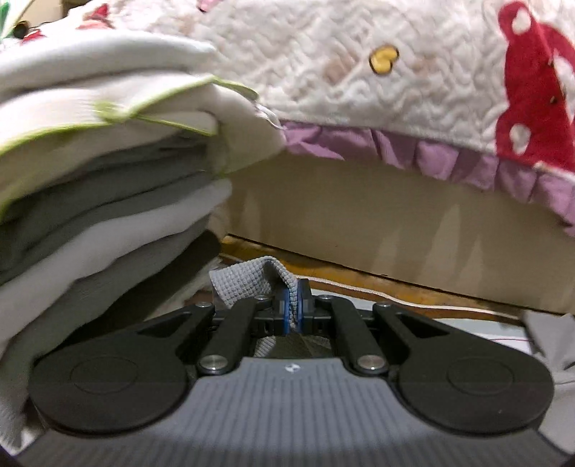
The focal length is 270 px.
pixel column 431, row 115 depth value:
26 centimetres
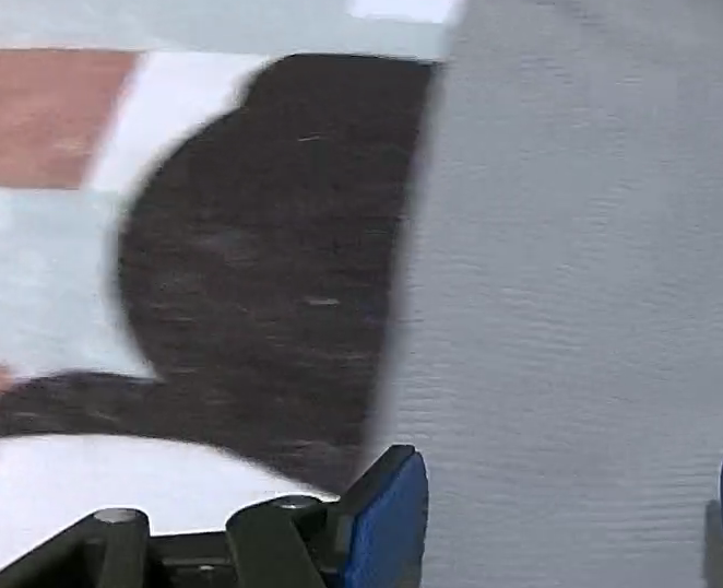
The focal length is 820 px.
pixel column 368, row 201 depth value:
25 centimetres
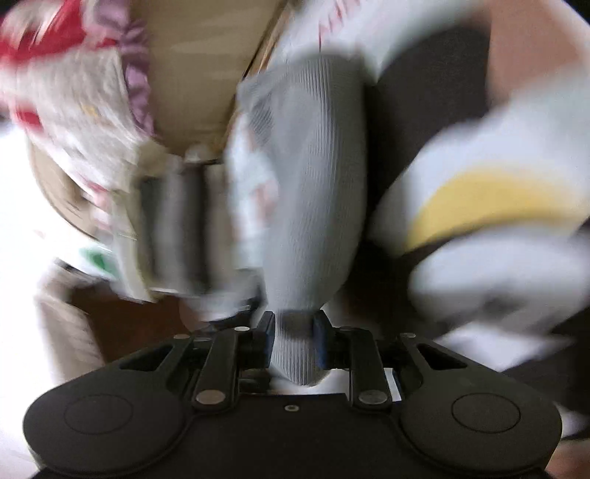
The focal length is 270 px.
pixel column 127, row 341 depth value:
84 centimetres
